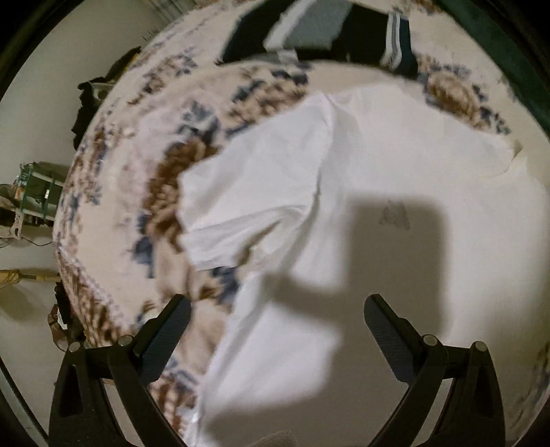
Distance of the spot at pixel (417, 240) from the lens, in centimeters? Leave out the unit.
16
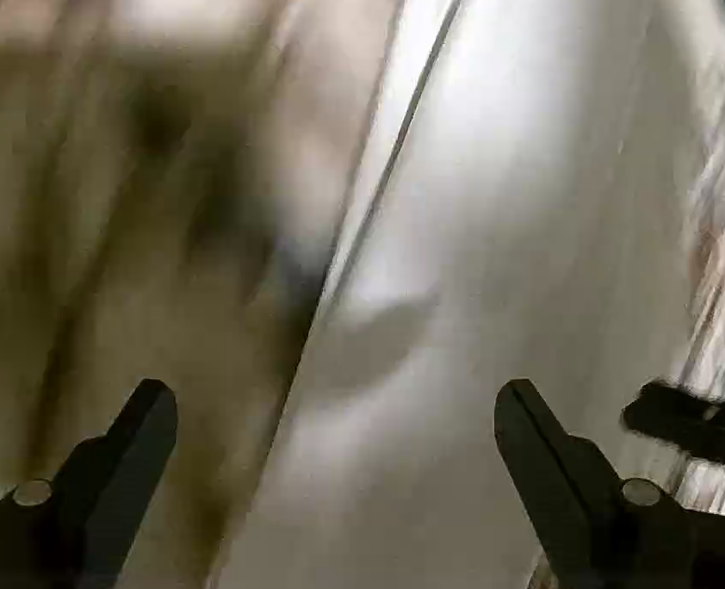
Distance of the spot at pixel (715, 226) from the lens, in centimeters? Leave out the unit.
42
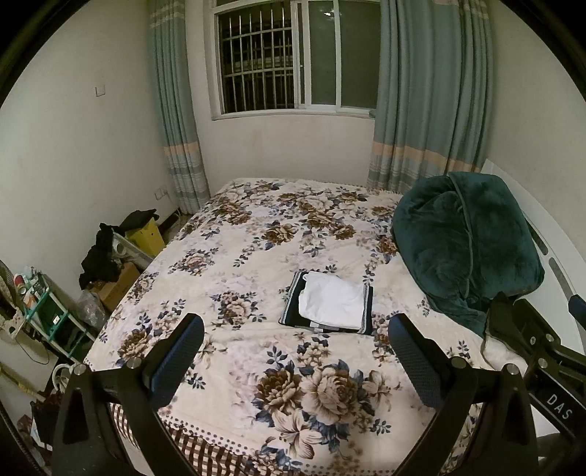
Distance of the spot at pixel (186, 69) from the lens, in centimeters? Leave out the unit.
119
